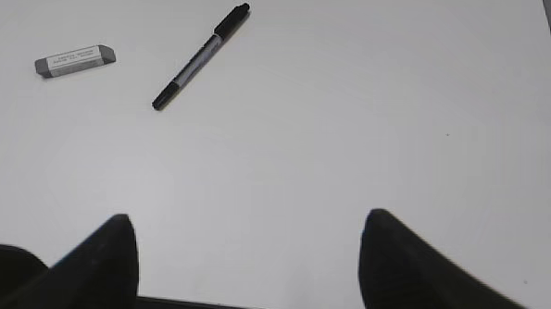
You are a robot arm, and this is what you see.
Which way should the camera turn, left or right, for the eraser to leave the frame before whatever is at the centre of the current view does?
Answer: Right.
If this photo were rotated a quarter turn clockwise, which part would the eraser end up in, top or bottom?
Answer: Top.
